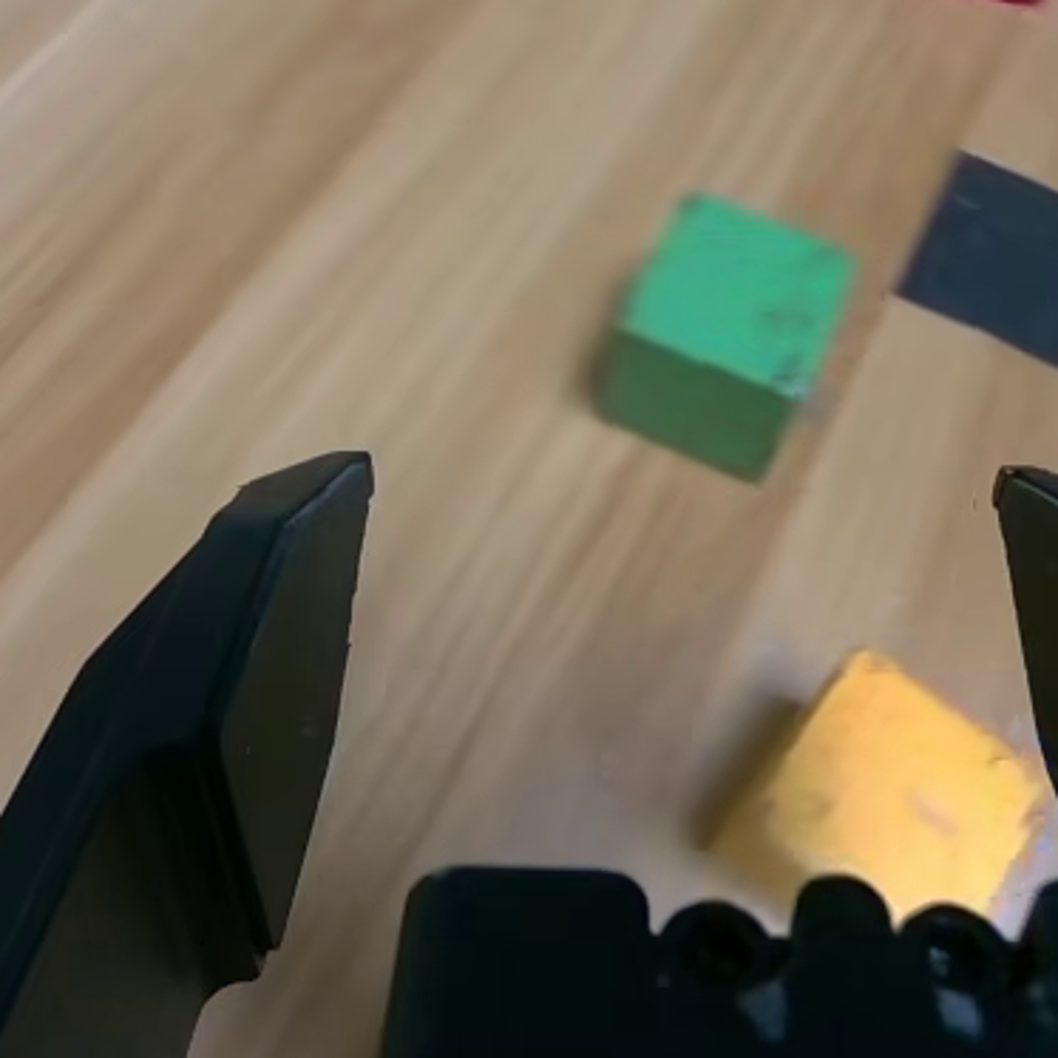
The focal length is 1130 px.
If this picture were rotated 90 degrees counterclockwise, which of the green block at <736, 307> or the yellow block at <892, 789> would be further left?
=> the green block
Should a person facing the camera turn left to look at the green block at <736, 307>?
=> yes
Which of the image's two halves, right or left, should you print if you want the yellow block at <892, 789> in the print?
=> right
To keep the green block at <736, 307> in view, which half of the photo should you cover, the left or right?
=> left
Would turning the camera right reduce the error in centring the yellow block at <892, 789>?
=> yes
